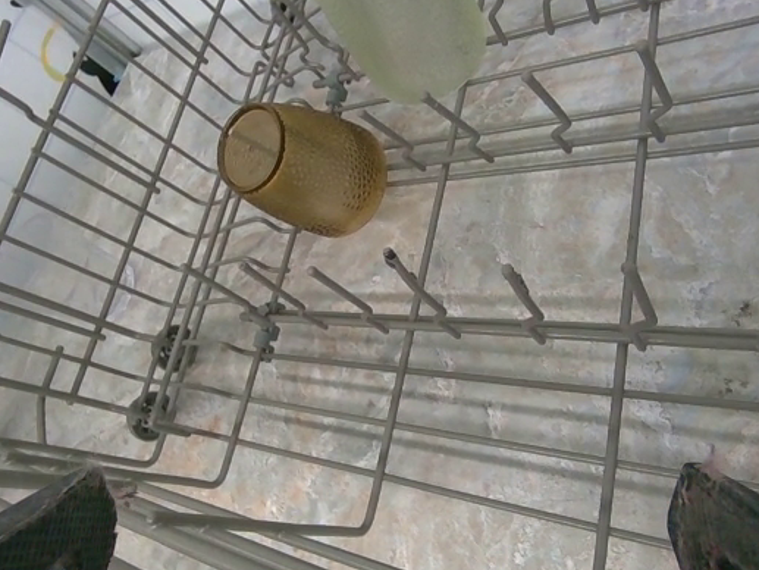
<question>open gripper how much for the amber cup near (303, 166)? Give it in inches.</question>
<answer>My estimate is 2.5 inches.</answer>
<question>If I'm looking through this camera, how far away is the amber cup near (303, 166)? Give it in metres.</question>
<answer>0.297 metres from the camera.</answer>
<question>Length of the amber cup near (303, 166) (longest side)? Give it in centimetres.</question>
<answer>Somewhere around 9.6 centimetres.</answer>
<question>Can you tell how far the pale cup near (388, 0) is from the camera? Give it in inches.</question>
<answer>11.2 inches from the camera.</answer>
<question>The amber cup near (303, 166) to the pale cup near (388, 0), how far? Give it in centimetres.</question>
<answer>Approximately 9.2 centimetres.</answer>
